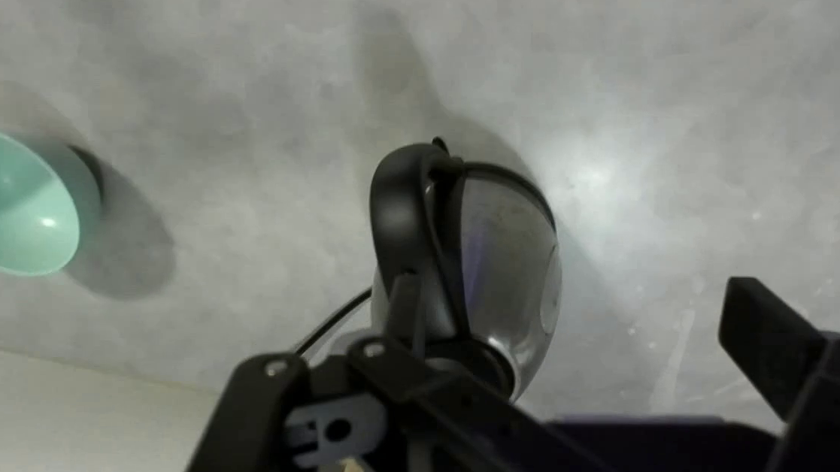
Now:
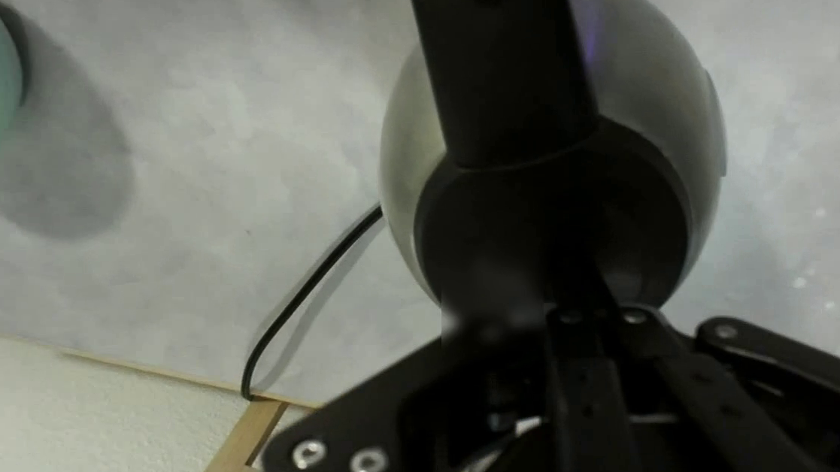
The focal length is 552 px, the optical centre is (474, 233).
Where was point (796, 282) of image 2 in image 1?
[629, 331]
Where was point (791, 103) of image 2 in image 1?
[614, 225]
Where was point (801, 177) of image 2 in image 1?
[625, 268]
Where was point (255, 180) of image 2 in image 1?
[263, 264]
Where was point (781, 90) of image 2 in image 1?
[608, 217]
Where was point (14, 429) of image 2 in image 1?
[80, 429]
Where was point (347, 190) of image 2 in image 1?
[327, 271]
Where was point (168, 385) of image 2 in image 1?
[191, 391]
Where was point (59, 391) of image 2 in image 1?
[109, 398]
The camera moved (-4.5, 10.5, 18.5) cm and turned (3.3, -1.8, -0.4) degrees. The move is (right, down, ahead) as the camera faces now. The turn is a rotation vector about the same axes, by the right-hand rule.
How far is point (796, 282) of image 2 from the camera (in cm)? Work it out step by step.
In image 1: (629, 331)
Lens distortion: small
Corrected for the turn = (629, 331) rotated by (-3.3, 1.8, 0.4) degrees = (649, 366)
Parallax in x = 649 - 796 = -147 px
Pixels from centre = 649 - 474 = 175 px
Depth = (focal length * move right - pixels from centre * move ahead) / parallax = (552 * (-4.5) - 175 * 18.5) / (-147) = (-2484 - 3237.5) / (-147) = -5721.5 / (-147) = 38.9 cm
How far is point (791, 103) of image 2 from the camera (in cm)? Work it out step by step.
In image 1: (614, 225)
Lens distortion: small
Corrected for the turn = (614, 225) rotated by (-3.3, 1.8, 0.4) degrees = (633, 258)
Parallax in x = 633 - 791 = -158 px
Pixels from centre = 633 - 474 = 159 px
Depth = (focal length * move right - pixels from centre * move ahead) / parallax = (552 * (-4.5) - 159 * 18.5) / (-158) = (-2484 - 2941.5) / (-158) = -5425.5 / (-158) = 34.3 cm
